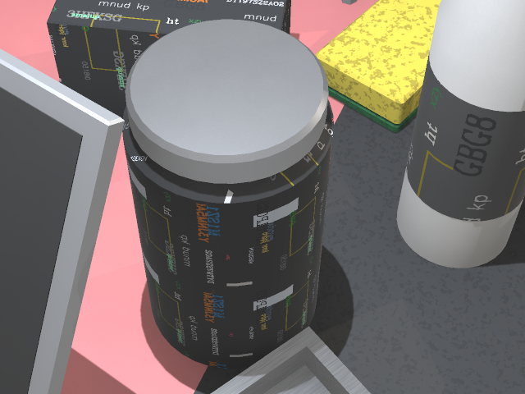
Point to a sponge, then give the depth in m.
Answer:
[382,60], 0.522 m

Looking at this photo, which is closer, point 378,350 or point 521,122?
point 521,122

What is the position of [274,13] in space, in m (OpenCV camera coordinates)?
(0.006, -0.097, 0.479)

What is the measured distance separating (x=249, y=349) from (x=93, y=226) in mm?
126

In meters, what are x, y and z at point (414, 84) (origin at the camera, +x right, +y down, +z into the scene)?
(0.086, -0.064, 0.510)

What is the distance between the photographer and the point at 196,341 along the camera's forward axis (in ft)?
1.335

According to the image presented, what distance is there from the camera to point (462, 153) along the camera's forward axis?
399 millimetres

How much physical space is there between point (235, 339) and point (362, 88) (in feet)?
0.605

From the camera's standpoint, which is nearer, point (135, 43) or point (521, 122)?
point (521, 122)

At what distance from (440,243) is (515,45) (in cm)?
13.0

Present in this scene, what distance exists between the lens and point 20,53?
0.563 meters

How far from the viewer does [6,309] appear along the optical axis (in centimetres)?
33.7

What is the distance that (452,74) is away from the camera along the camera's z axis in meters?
0.374

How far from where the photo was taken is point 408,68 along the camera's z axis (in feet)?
1.699

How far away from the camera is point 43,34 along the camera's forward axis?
574 millimetres

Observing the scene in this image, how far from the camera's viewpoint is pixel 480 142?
1.280ft

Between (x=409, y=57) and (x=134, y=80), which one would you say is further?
(x=409, y=57)

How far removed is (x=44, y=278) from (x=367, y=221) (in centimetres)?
20.9
